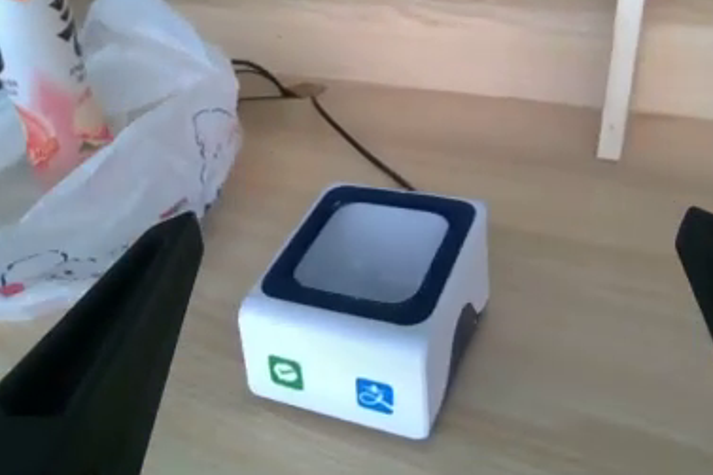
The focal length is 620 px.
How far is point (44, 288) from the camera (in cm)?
36.7
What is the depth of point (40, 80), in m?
0.439
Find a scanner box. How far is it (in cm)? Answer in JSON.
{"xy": [362, 311], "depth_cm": 28.0}
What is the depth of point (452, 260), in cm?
30.1
